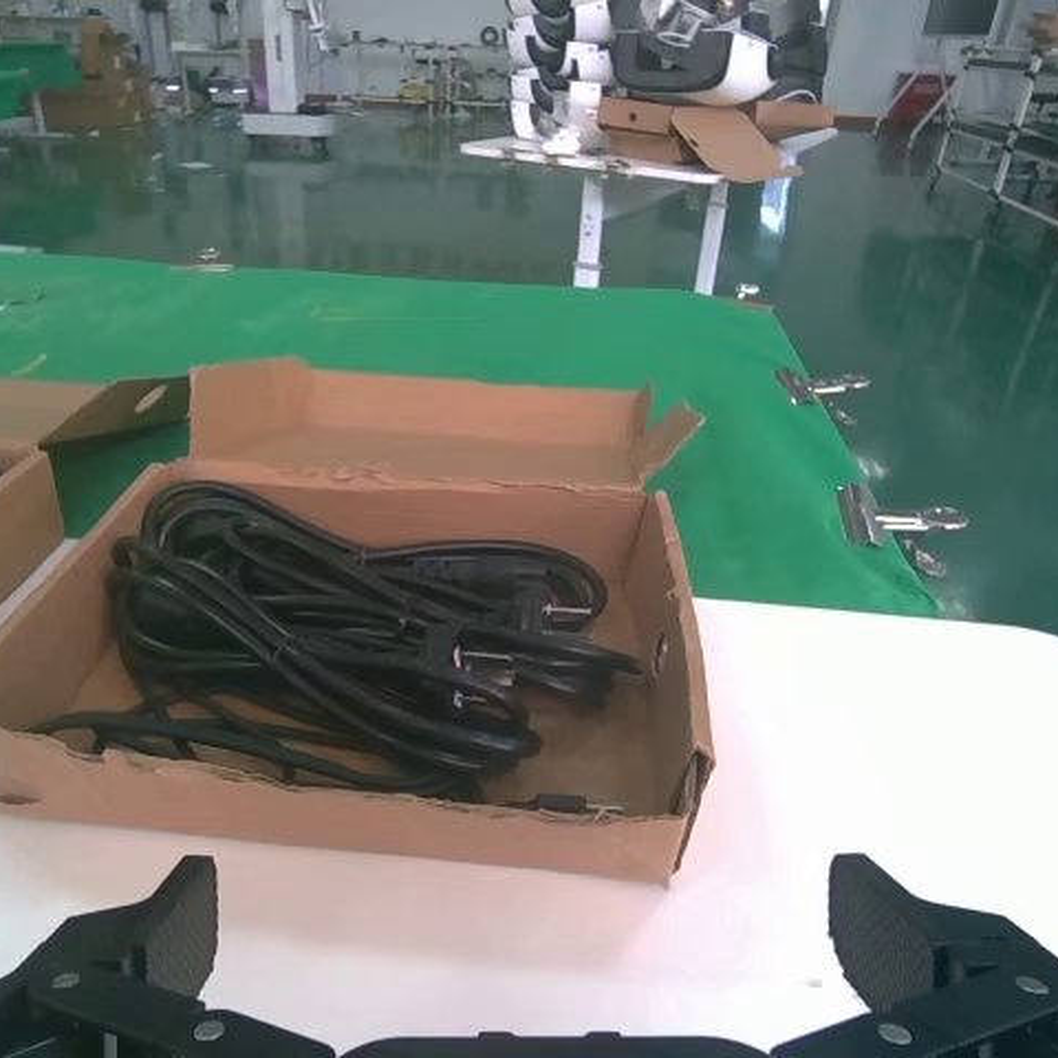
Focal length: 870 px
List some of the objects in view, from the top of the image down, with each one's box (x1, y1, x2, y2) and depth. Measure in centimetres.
- white table: [170, 44, 249, 117]; 541.2 cm
- open brown cardboard box: [597, 97, 835, 183]; 160.2 cm
- white table: [461, 128, 838, 295]; 176.5 cm
- silver metal clip: [776, 368, 871, 428]; 67.2 cm
- black power cable: [33, 483, 639, 800]; 33.9 cm
- silver metal clip: [838, 483, 970, 547]; 49.8 cm

